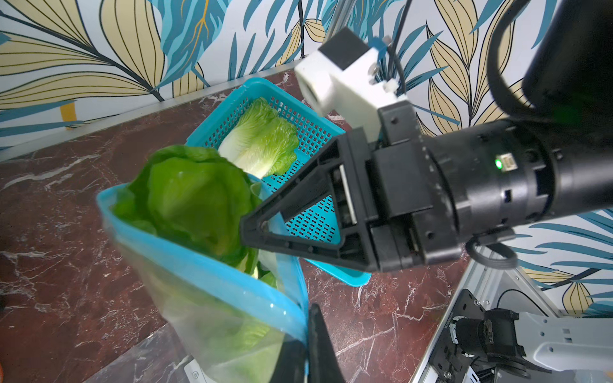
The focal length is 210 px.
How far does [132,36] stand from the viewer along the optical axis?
0.363 m

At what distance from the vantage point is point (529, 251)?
587 mm

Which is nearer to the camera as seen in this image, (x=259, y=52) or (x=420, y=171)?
(x=420, y=171)

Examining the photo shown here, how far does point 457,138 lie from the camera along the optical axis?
11.5 cm

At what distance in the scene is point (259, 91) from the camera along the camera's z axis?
1.454ft

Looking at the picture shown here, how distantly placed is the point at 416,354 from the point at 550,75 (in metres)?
0.506

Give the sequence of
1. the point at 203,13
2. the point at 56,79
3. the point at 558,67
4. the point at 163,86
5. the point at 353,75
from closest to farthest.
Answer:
1. the point at 558,67
2. the point at 353,75
3. the point at 56,79
4. the point at 203,13
5. the point at 163,86

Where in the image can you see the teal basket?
(345, 277)

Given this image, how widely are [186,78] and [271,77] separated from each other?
0.218 metres

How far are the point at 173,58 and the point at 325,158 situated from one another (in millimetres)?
484

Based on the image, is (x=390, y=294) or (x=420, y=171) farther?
(x=390, y=294)

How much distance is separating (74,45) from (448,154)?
51.0 centimetres

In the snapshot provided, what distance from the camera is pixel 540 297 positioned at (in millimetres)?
599

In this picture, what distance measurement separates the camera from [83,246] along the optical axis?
0.330 meters

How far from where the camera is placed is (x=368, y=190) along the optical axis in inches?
4.05

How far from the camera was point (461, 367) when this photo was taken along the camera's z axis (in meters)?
0.436

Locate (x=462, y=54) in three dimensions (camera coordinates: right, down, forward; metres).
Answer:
(0.363, -0.296, 0.494)

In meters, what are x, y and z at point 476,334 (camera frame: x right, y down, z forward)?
(0.334, 0.263, 0.417)
